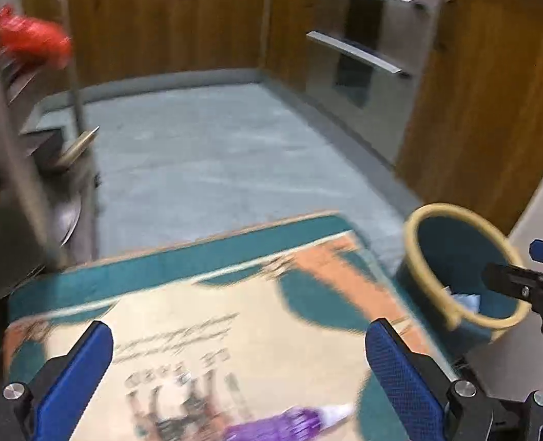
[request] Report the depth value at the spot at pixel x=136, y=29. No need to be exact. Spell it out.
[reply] One hundred twenty-one centimetres.
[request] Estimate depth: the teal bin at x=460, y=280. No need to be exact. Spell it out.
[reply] Fifty-six centimetres.
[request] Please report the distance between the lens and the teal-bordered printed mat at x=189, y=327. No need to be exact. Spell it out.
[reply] Thirty-three centimetres.
